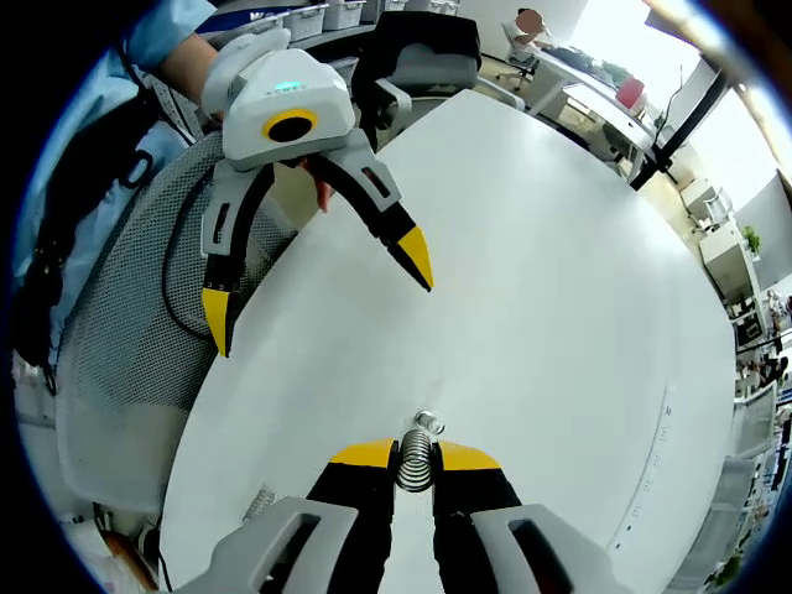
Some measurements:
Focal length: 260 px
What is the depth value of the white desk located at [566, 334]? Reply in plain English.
It's 26.4 centimetres away.
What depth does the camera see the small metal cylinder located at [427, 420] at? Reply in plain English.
Roughly 21.4 centimetres from the viewpoint.
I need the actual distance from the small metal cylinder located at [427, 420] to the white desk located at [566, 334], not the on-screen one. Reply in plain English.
Just about 18.6 centimetres.
